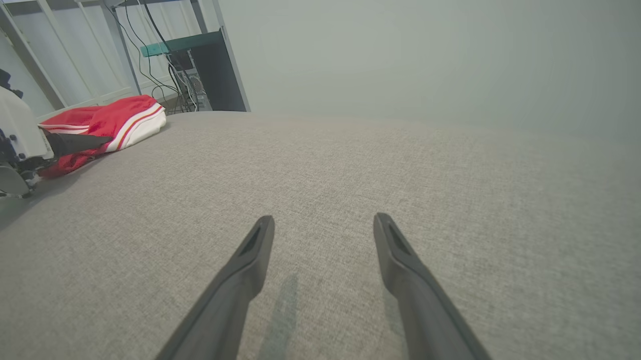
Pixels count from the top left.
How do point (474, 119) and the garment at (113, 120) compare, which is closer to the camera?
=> garment at (113, 120)
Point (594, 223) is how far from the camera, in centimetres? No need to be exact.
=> 12
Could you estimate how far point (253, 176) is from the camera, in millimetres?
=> 205
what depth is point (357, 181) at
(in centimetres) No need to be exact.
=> 18
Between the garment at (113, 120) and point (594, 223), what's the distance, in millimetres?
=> 498
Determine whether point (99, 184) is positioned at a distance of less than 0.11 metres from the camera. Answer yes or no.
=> No
